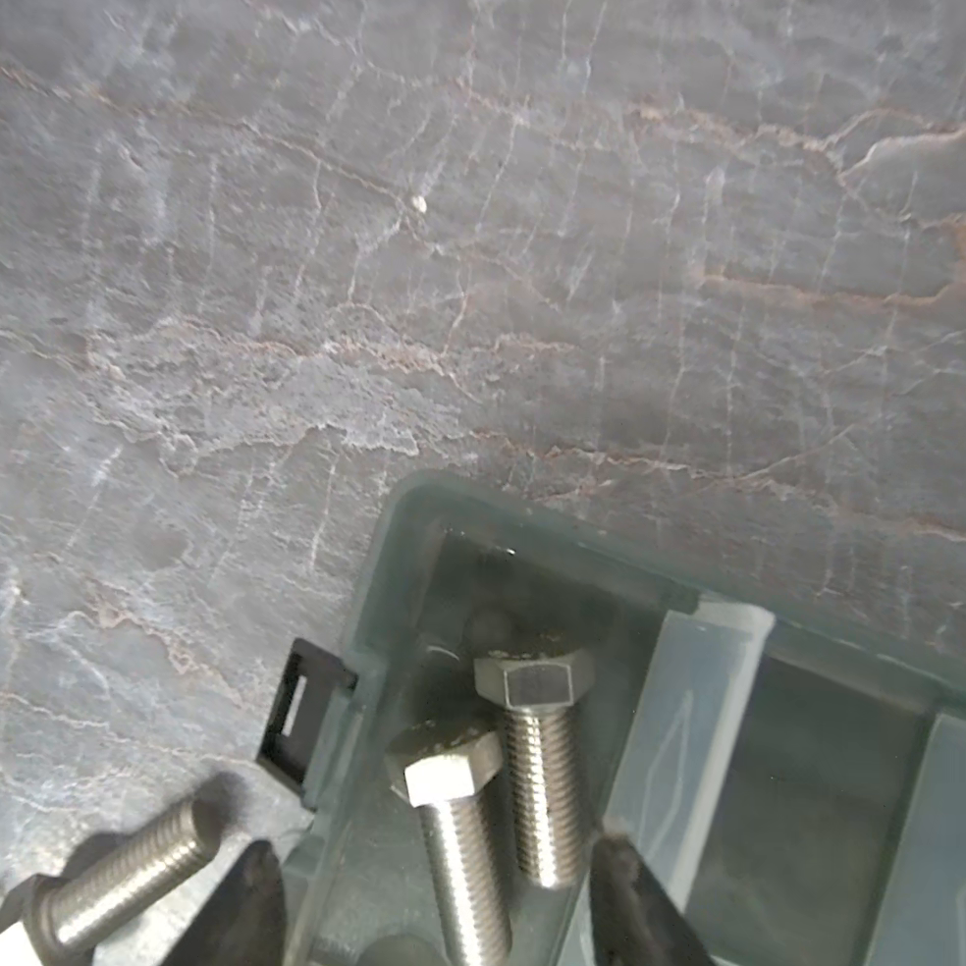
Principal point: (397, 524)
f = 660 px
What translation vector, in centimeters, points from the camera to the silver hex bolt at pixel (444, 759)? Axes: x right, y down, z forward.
(0.5, 4.9, 14.0)
